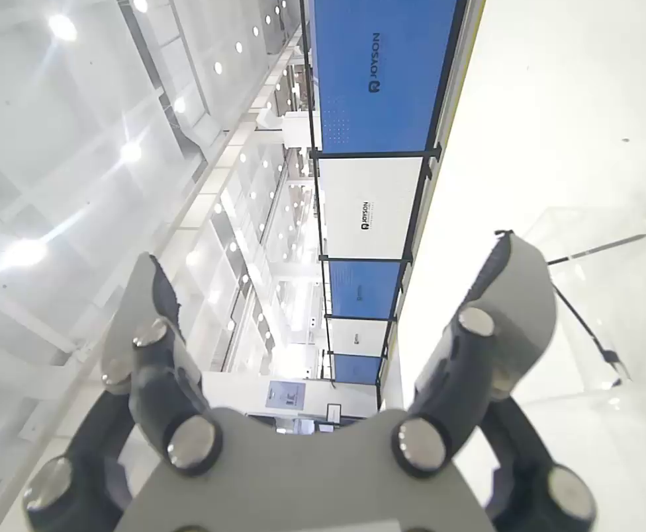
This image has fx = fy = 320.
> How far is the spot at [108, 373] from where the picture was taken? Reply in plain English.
The camera is 0.3 ft from the spot at [108, 373].
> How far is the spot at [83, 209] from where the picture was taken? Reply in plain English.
The camera is 11.4 ft from the spot at [83, 209].
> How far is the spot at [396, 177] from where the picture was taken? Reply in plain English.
The camera is 8.8 ft from the spot at [396, 177].
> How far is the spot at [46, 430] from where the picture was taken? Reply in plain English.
The camera is 12.4 ft from the spot at [46, 430].
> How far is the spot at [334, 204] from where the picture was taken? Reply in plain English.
The camera is 10.0 ft from the spot at [334, 204].
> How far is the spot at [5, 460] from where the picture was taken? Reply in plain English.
The camera is 10.7 ft from the spot at [5, 460].
